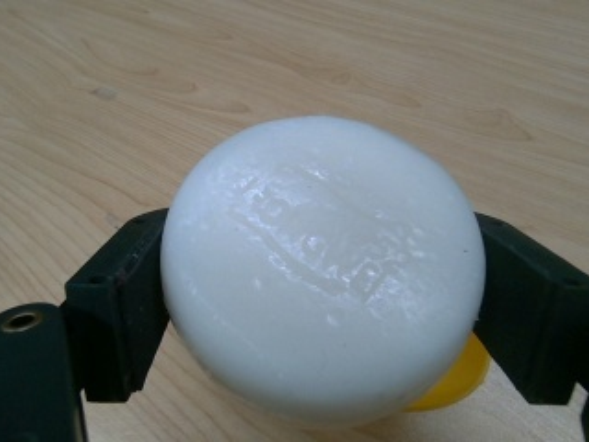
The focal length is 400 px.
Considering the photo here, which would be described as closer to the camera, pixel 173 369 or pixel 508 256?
pixel 508 256

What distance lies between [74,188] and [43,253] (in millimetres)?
46

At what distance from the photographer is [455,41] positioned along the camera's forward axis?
297 mm

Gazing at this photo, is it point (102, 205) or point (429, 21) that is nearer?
point (102, 205)

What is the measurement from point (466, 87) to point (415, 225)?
23.0 cm

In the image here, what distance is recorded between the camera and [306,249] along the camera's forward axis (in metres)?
0.07

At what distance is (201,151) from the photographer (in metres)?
0.25

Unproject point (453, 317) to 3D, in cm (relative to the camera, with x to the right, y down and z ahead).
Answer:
(2.8, 1.7, 7.2)

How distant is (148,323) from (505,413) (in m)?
0.15

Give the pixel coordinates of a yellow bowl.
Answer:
[453,380]

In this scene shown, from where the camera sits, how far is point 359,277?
7.2 cm

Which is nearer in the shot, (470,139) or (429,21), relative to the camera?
(470,139)

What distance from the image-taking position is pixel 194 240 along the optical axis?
76mm

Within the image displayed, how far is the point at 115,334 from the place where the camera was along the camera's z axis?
0.07 metres

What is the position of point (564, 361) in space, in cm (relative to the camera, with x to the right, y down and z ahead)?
(4.7, 2.5, 7.2)

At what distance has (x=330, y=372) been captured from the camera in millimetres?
66

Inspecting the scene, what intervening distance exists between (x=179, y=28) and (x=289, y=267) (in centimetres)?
33.2

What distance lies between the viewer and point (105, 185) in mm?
245
